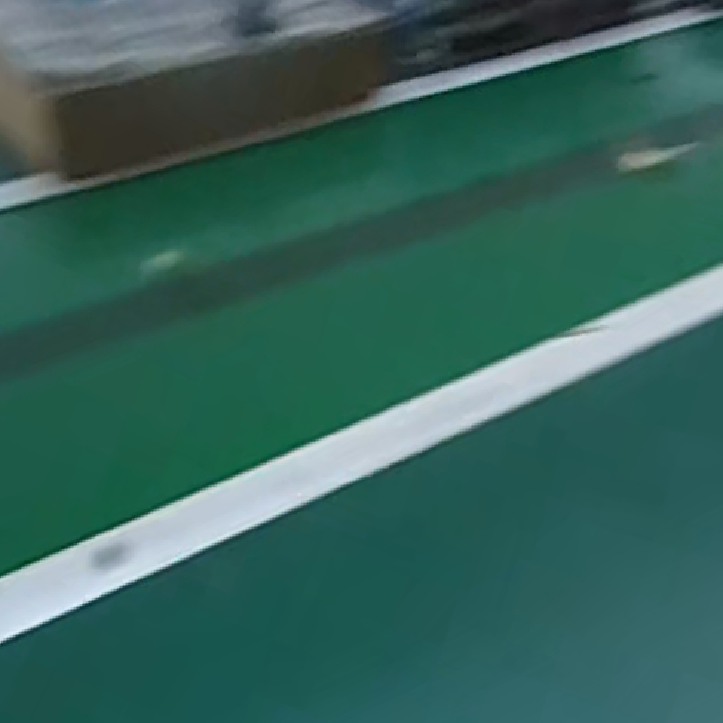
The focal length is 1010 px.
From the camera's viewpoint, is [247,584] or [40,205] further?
[40,205]

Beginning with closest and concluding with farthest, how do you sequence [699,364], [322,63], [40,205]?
[699,364] < [40,205] < [322,63]

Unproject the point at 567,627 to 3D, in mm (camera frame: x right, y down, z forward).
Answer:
(118, 153, 583)

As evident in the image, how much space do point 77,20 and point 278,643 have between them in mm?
678

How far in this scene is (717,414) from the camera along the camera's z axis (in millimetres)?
611

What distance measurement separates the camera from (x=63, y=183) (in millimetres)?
897

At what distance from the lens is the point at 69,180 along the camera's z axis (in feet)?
2.94

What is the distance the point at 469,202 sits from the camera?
84.7 cm

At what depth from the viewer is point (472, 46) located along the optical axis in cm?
118.8

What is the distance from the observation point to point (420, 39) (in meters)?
1.12

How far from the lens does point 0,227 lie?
0.87 metres

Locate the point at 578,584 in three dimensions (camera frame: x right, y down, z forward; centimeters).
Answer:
(12.5, 13.0, 59.1)

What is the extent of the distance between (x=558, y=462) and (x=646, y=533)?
6.4cm

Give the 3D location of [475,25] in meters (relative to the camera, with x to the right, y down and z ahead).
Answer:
(0.128, -0.380, 1.179)

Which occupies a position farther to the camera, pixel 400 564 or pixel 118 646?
pixel 400 564

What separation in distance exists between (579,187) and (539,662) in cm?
44.1

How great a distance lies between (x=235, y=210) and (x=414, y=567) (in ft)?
1.78

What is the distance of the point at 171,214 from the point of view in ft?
3.22

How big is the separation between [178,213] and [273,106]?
5.41 inches

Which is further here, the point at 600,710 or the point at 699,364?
the point at 699,364

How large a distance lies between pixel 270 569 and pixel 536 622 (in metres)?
0.16

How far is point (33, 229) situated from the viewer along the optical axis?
2.940ft

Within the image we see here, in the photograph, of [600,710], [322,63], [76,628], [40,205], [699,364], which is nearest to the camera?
[76,628]
